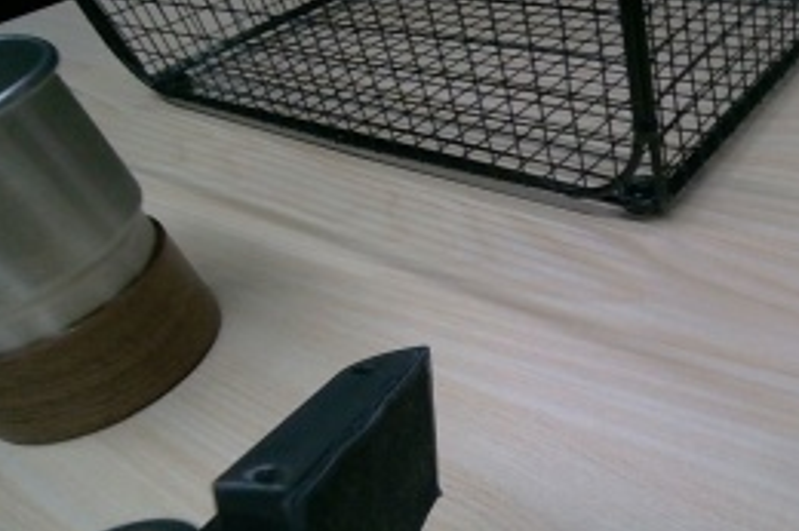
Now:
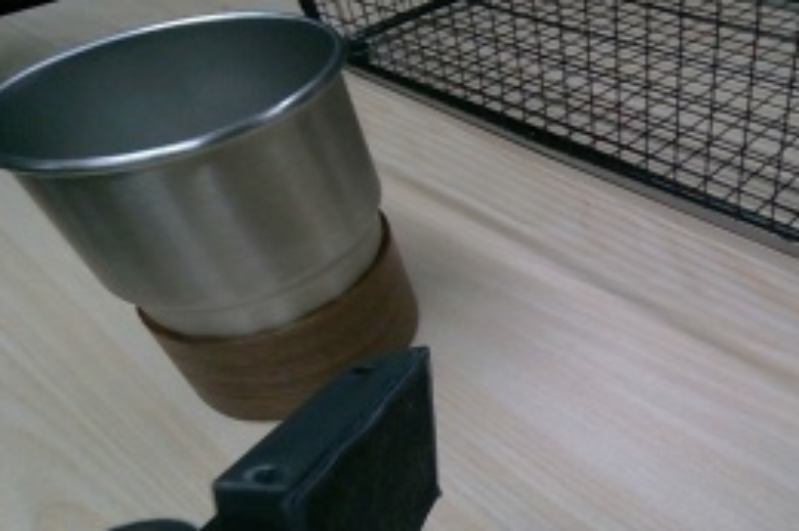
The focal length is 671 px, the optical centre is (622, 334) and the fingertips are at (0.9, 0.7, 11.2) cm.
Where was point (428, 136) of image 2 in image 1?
[245, 154]
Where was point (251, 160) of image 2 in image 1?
out of view
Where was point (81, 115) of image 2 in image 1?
out of view
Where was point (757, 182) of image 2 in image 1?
[551, 150]
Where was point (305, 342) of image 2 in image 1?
[73, 353]
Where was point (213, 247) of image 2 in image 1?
out of view
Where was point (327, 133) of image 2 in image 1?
[43, 131]
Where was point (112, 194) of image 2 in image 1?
out of view
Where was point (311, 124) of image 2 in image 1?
[22, 124]
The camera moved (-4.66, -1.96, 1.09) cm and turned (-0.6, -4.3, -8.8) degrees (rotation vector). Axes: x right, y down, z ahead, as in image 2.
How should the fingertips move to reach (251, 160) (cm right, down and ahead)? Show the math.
Same point in image 1: out of view, so can't triangulate
Depth ≈ 13.7 cm
Right of the camera = (x - centre x) · depth / focal length = (251 - 622) · 13.7 / 671 = -7.6 cm
Down from the camera = (y - centre y) · depth / focal length = (160 - 334) · 13.7 / 671 = -3.6 cm
Offset = (right, down, depth) - fingertips = (-7.6, -3.6, 13.7) - (0.9, 0.7, 11.2) = (-8.5, -4.3, 2.5) cm
Would the fingertips close on that exact spot? no
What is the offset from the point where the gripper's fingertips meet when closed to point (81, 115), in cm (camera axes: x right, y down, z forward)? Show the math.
Same point in image 1: out of view, so can't triangulate
Depth ≈ 16.9 cm
Right of the camera ≈ -13.8 cm
Down from the camera ≈ -5.6 cm
Offset = (right, down, depth) - fingertips = (-13.8, -5.6, 16.9) - (0.9, 0.7, 11.2) = (-14.7, -6.3, 5.7) cm
Would the fingertips close on that exact spot? no
